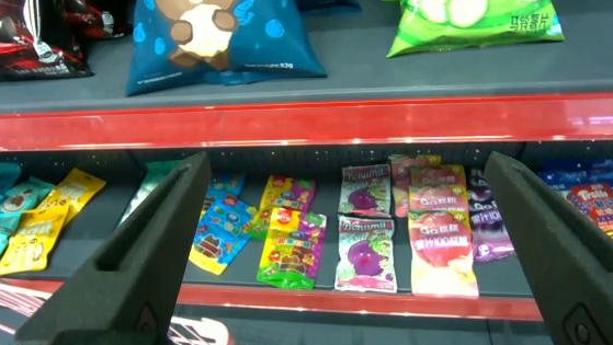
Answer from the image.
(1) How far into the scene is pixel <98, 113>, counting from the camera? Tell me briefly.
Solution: Roughly 40 centimetres from the viewpoint.
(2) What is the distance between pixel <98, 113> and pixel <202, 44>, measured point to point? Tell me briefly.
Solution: About 15 centimetres.
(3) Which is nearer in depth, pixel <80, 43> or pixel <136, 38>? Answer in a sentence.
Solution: That would be pixel <136, 38>.
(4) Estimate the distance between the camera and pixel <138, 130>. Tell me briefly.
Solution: Close to 38 centimetres.
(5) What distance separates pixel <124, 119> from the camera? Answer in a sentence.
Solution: It's roughly 39 centimetres from the lens.
